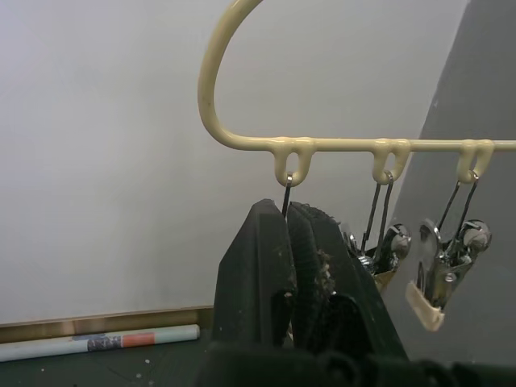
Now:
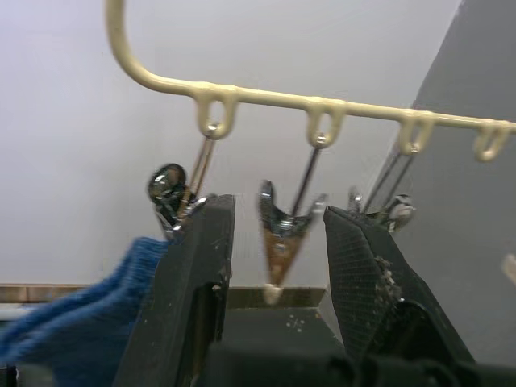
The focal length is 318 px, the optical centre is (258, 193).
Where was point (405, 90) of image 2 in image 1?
[424, 81]
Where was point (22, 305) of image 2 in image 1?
[72, 338]
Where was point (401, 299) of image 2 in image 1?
on the gripper
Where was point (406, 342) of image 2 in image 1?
on the gripper
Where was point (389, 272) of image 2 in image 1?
on the gripper
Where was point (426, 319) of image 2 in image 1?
on the gripper
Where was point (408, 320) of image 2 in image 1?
on the gripper
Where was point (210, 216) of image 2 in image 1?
on the gripper
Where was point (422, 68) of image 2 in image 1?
[440, 57]
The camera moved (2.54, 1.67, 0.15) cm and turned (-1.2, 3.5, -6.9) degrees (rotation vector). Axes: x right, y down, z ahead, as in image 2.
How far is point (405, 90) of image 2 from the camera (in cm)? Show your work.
Match in image 1: (424, 81)
Lens distortion: small
Corrected for the turn = (424, 81) rotated by (1.2, -3.5, 6.9) degrees = (413, 96)
Shift in x = 413 - 405 = 8 px, too small to triangulate
Depth by eye ≈ 85.6 cm
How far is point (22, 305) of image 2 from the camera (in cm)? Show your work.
Match in image 1: (72, 338)
Lens distortion: small
Corrected for the turn = (72, 338) rotated by (1.2, -3.5, 6.9) degrees = (30, 310)
Shift in x = 30 - 22 = 8 px, too small to triangulate
Depth by eye ≈ 87.4 cm
